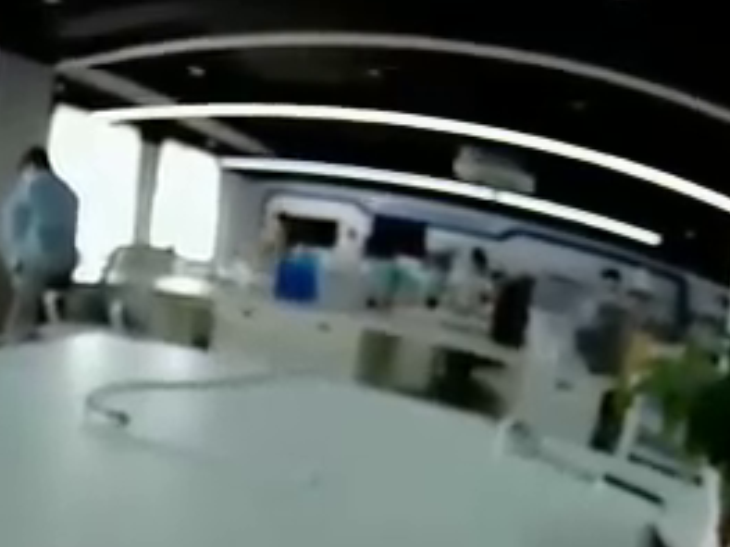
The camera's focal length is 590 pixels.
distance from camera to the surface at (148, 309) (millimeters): 2737
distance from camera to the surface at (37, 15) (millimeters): 3005
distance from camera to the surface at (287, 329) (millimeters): 2737
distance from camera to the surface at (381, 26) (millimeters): 3372
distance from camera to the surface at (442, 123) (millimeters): 4713
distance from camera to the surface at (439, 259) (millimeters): 5287
